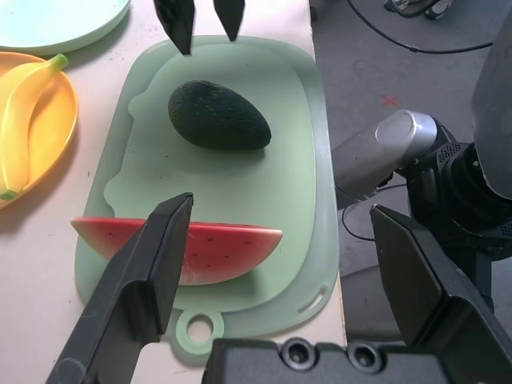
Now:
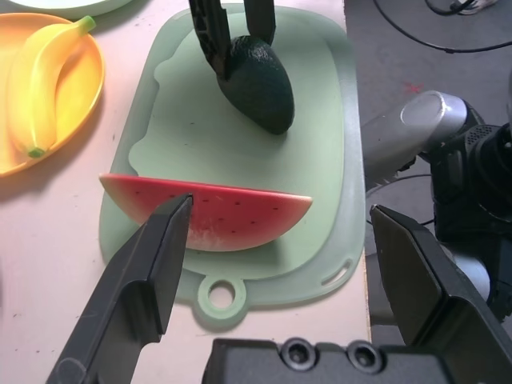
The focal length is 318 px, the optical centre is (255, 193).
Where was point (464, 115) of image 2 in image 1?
[434, 133]
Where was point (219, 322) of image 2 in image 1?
[198, 358]
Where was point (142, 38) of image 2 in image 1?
[115, 73]
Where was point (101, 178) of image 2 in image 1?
[72, 222]
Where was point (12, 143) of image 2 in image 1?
out of view
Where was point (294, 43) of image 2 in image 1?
[264, 72]
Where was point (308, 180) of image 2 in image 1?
[282, 208]
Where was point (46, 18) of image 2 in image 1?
[18, 57]
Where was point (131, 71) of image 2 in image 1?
[105, 106]
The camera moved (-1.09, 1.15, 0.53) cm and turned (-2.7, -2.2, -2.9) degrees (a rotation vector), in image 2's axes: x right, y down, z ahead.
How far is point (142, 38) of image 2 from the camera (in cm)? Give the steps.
Same point in image 1: (115, 73)
Lens distortion: small
With the camera's turn undone = (115, 73) rotated by (2.7, 2.2, 2.9) degrees = (133, 51)
Disparity in y = 51 - 38 = 13 px
Pixels from centre = 51 - 193 = -142 px
Depth = (focal length * move down - pixels from centre * move ahead) / disparity = (318 * 1.15 - (-142) * 0.53) / 13 = (365.7 - (-75.26)) / 13 = 440.96 / 13 = 33.9 cm
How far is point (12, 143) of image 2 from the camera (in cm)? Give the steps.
Same point in image 1: out of view, so can't triangulate
Estimated depth ~ 27.1 cm
